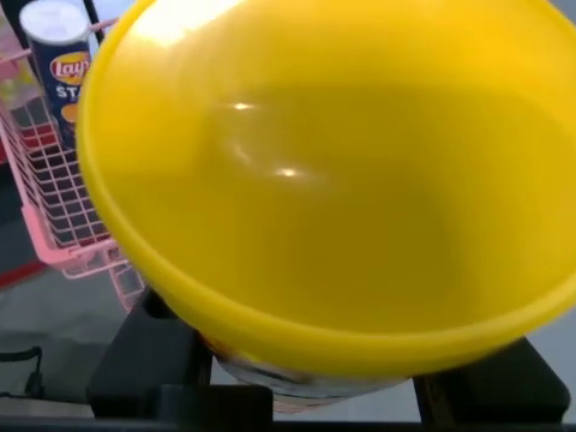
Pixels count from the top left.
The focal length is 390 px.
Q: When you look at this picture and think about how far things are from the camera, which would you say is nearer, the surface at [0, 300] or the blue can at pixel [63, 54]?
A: The blue can at pixel [63, 54] is the nearer one.
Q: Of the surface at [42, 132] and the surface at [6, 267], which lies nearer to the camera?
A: Looks like the surface at [42, 132].
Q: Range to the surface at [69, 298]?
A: It's about 102.5 cm away.
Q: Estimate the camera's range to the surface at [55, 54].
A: About 43.4 cm from the camera.
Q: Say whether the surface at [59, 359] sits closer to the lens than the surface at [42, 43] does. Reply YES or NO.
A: NO.
